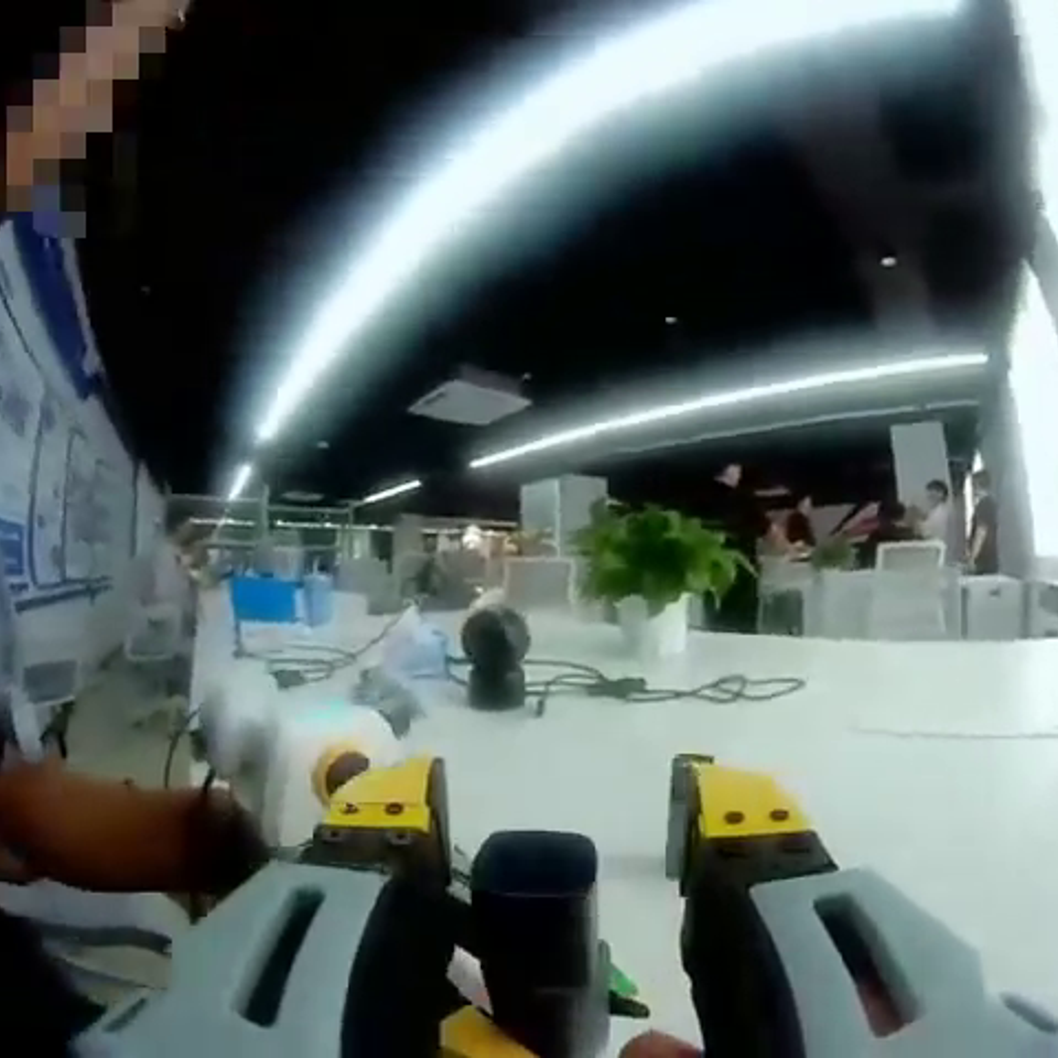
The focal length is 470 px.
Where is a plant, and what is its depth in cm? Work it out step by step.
Position in the image: (651, 552)
Edges: (577, 540), (732, 580)
Size in pixels = sqrt((732 - 577)^2 + (580 - 540)^2) = 160 px
True size ≈ 33.1 cm
Depth = focal length * true size / size in pixels = 470 * 33.1 / 160 = 97.2 cm
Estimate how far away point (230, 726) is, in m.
0.13
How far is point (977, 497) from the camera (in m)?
3.45
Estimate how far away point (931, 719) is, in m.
0.42
